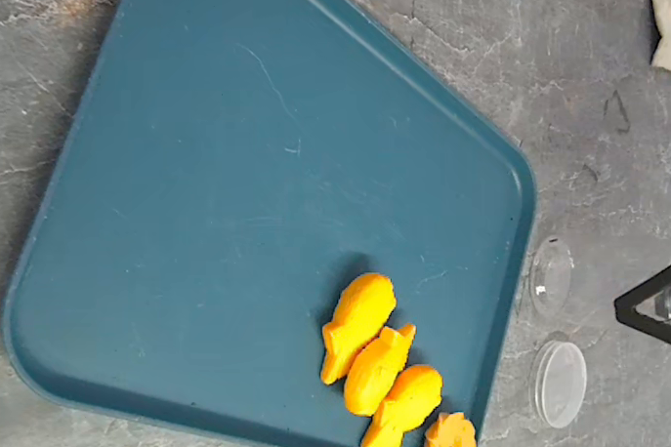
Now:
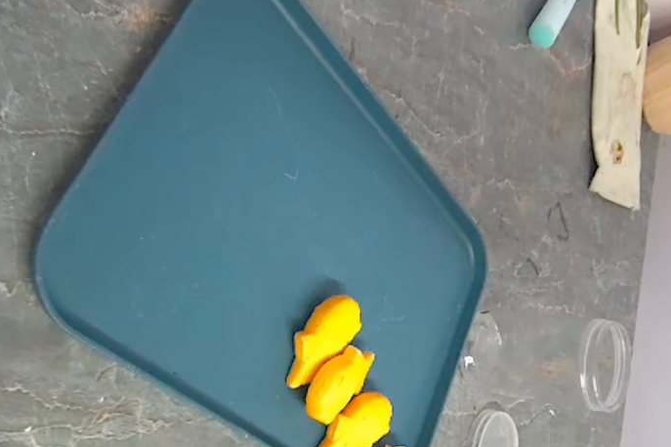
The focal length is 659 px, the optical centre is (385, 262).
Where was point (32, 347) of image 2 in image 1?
[27, 420]
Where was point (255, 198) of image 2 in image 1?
[254, 187]
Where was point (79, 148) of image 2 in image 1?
[32, 187]
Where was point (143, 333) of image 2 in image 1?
[148, 371]
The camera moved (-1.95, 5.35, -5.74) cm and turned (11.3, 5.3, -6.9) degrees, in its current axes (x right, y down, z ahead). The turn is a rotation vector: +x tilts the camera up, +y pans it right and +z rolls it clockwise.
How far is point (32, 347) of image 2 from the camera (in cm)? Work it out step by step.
Same point in image 1: (27, 420)
Lens distortion: small, but non-square pixels can throw off triangulation
Depth ~ 29.0 cm
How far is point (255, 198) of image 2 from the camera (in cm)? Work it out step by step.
Same point in image 1: (254, 187)
Lens distortion: small
Without the rotation = (254, 187) rotated by (-11.3, -5.3, 6.9) degrees = (192, 298)
Parallax in y = 298 - 198 = 100 px
Pixels from centre = 298 - 262 = 36 px
Depth = (focal length * move down - pixels from centre * move ahead) / parallax = (659 * 5.35 - 36 * (-5.74)) / 100 = (3525.65 - (-206.64)) / 100 = 3732.29 / 100 = 37.3 cm
